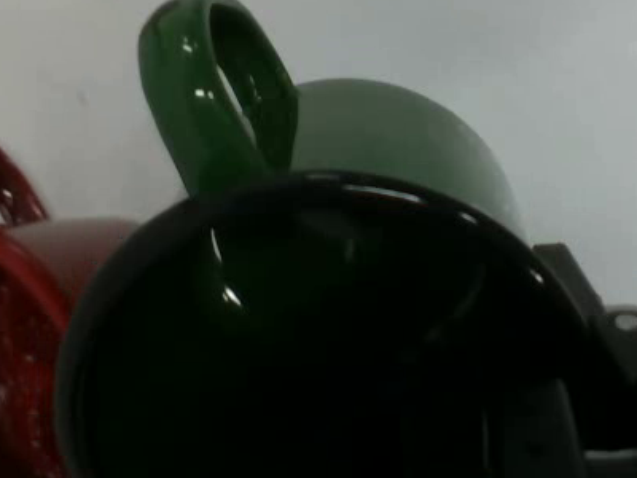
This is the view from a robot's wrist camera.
Operator: I'd like to know the distance between point column 5, row 365 and point column 636, row 297. In m, please. Just the number.
Robot: 0.192
Operator: Which of point column 636, row 297 and point column 5, row 365 is the camera farther from?
Robot: point column 5, row 365
Operator: which is deeper point column 631, row 466 or point column 547, row 206
Robot: point column 547, row 206
Operator: Compute the norm of the vector from point column 631, row 466 to point column 297, row 61. In m, please. Just the number.
Robot: 0.193
